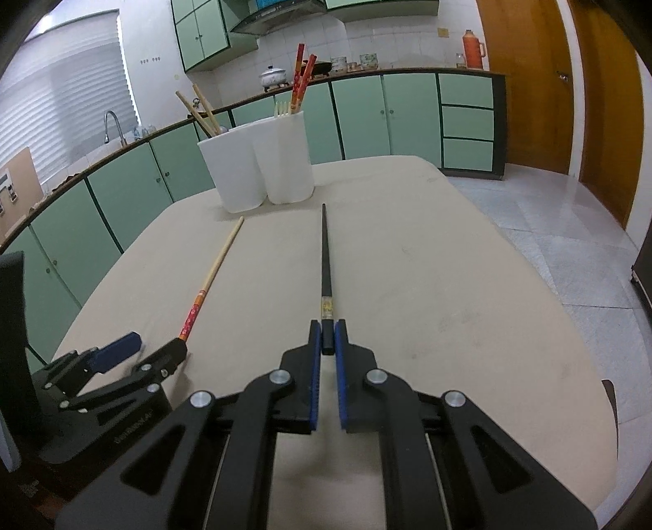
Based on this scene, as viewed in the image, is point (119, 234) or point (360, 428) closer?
point (360, 428)

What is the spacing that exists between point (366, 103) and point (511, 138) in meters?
1.352

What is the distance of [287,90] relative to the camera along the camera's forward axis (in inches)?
60.96

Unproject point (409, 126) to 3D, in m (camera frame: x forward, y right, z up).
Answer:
(1.452, 0.556, 0.932)

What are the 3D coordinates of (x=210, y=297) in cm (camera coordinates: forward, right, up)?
(21.7, -10.7, -3.0)

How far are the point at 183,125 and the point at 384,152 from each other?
1472mm

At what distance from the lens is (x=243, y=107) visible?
1735 millimetres

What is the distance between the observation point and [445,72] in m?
1.106

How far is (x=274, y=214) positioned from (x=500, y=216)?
1.272m

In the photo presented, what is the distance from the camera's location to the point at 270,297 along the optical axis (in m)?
0.204

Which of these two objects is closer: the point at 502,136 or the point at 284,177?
the point at 284,177

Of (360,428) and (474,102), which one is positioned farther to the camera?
(474,102)

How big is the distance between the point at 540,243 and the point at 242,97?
2.853 metres

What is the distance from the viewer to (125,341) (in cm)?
15.5

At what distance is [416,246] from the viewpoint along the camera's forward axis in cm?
22.0

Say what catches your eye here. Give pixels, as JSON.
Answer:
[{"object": "black chopstick", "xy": [325, 252]}]

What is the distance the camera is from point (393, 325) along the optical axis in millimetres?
160

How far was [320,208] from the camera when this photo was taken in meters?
0.315
